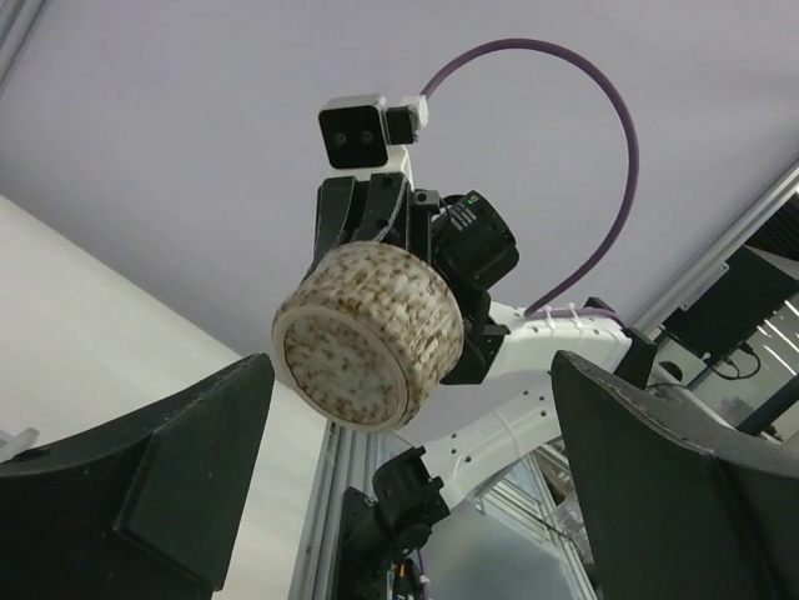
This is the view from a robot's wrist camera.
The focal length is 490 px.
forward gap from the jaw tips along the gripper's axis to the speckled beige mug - 0.018 meters
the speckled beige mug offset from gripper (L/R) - left 0.014 meters
